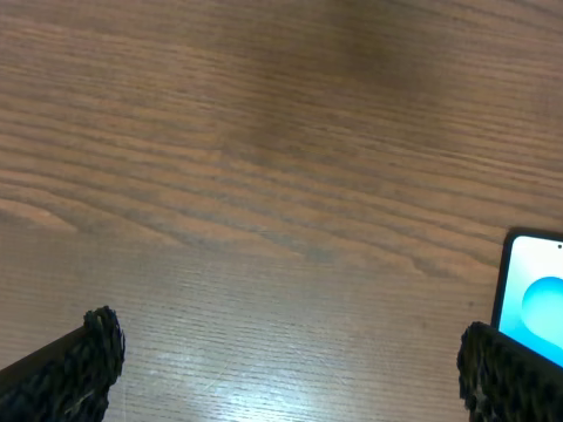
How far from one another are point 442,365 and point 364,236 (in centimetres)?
11.2

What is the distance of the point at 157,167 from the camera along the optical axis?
271 millimetres

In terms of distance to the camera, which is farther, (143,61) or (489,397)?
(143,61)

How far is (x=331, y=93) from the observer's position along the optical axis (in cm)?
27.5

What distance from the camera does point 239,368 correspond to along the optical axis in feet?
0.893

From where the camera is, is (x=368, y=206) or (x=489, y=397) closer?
(x=489, y=397)

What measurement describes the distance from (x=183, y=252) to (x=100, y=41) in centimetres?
16.0

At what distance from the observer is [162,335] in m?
0.271

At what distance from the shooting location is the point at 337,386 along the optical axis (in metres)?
0.274

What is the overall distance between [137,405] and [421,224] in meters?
0.241

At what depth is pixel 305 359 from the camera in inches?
10.76

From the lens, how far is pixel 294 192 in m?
0.274

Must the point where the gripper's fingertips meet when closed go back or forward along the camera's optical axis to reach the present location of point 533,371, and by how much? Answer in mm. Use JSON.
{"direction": "back", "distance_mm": 24}

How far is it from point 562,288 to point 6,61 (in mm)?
428

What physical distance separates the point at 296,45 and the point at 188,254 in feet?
0.555

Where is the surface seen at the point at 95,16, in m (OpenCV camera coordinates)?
(-0.131, -0.137, 0.271)

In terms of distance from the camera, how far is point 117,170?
27.0cm

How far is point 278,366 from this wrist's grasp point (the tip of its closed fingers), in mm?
194

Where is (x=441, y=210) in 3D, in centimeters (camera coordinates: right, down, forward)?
(11.8, 0.0, 27.7)

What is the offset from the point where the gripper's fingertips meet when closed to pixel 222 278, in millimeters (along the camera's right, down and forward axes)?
(-44, 14, 177)

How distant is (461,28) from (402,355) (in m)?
0.246

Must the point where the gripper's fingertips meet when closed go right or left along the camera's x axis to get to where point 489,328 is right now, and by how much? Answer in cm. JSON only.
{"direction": "right", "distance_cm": 4.8}

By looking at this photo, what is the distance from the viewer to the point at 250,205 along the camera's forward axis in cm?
27.3

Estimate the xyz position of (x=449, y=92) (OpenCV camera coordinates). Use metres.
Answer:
(0.125, -0.088, 0.278)
